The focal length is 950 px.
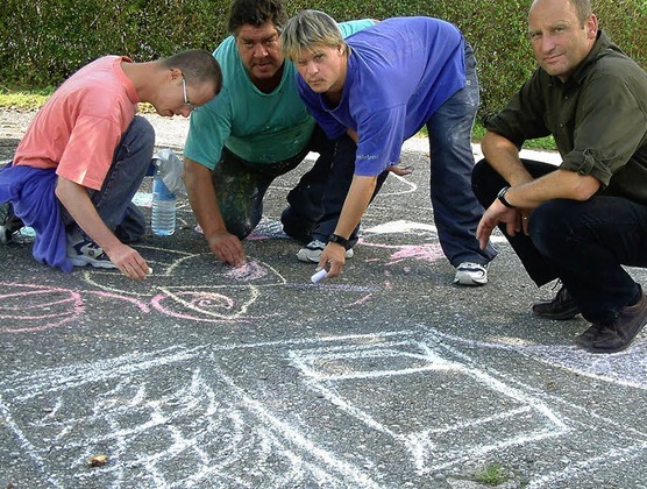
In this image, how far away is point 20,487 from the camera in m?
2.52

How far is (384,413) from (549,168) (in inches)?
62.4

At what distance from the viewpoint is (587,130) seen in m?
3.53

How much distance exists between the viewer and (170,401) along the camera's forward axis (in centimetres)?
308

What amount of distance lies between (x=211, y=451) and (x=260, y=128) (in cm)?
236

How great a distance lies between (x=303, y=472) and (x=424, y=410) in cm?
61

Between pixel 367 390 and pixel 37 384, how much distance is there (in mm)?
1112

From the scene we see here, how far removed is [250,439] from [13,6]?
847 centimetres

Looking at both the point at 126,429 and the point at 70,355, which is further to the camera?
the point at 70,355

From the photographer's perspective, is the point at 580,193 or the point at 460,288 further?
the point at 460,288

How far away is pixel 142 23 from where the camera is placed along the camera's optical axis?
10233mm

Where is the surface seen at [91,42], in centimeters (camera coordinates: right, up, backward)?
(-251, 218, -1022)

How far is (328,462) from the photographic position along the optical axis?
275cm

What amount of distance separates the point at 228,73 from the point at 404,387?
6.52ft

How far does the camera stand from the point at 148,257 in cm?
474

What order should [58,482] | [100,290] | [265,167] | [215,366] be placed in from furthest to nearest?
[265,167] → [100,290] → [215,366] → [58,482]

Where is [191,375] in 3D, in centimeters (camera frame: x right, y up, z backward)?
(-46, -46, -329)

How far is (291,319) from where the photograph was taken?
13.0 ft

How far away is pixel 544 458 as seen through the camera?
2863mm

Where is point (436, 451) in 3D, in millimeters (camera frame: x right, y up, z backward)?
(343, -624, -2870)

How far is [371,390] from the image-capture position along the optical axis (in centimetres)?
328

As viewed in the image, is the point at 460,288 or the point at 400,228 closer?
the point at 460,288

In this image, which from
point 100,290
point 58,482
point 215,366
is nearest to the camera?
point 58,482
